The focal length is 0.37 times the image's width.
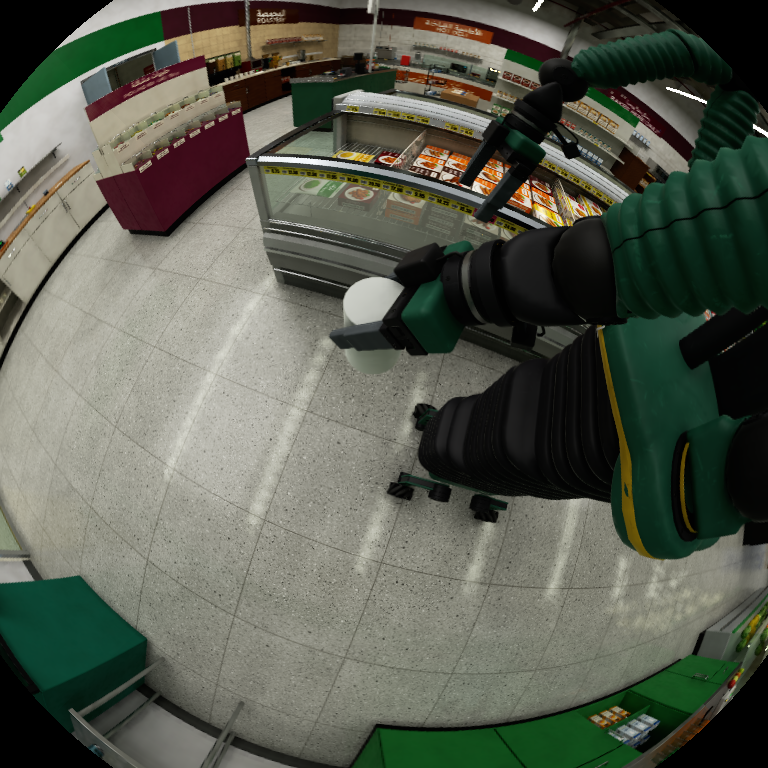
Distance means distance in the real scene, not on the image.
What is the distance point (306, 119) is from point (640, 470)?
15.627ft

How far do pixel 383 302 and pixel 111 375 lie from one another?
2.17 metres

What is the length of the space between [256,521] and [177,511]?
1.580 ft

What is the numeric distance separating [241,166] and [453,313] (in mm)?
3576

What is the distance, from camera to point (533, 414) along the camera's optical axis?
21.57 inches

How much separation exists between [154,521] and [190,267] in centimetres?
180.0

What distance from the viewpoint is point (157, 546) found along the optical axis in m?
1.02

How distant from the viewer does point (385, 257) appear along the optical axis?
127.2 centimetres

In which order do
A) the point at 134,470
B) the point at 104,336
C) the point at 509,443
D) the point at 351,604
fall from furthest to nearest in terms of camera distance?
the point at 104,336
the point at 134,470
the point at 351,604
the point at 509,443

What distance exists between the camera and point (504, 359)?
165.6 cm

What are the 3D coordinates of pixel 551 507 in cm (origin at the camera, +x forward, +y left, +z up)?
(133.3, -97.0, -71.5)

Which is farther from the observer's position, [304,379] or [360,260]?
[304,379]

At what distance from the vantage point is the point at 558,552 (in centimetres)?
123.0

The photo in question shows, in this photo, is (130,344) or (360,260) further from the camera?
(130,344)

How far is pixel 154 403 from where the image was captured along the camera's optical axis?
4.317 ft

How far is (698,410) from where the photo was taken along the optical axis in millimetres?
211

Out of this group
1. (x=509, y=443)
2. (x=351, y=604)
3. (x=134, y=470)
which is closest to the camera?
(x=509, y=443)

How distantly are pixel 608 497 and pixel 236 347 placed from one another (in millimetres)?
1773

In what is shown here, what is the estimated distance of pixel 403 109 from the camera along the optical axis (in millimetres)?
1163

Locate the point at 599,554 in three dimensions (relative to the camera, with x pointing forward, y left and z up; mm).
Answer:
(1223, -1401, -1108)

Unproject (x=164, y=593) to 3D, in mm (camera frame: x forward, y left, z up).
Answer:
(917, 1217, -1162)

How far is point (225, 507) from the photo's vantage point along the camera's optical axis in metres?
1.18

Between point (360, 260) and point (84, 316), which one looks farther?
point (84, 316)
